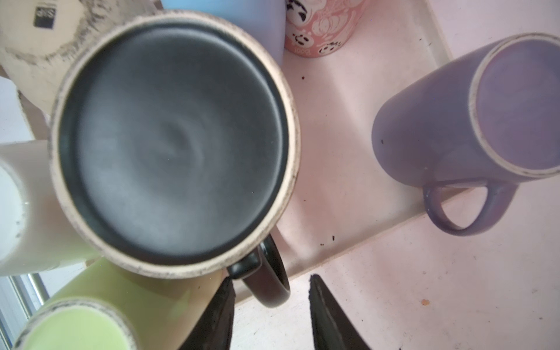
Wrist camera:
**Determine the distance from the tray at (333, 152) to the spot at (96, 15).**
Roughly 7.3 inches in a straight line.

**Determine the distance from the spot at (185, 140) to the spot at (320, 328).**
Roughly 3.5 inches in a straight line.

**Determine the distance from the spot at (411, 246) to the spot at (336, 120).**
Roughly 5.4 inches in a straight line.

**Determine the distance from the spot at (120, 75) to the spot at (262, 172).**
Roughly 2.7 inches in a straight line.

**Find how much deeper the tray at (333, 152) is than the spot at (320, 328) in this image.**
4.5 inches more distance.

**The spot at (96, 15) is how far from the camera?**
Roughly 4.0 inches.

**Okay, how far behind the spot at (262, 172) does the spot at (411, 246) sit?**
4.4 inches more distance.

**Does the camera see the spot at (120, 75) from a shorter distance than the spot at (336, 120)? (yes/no)**
yes

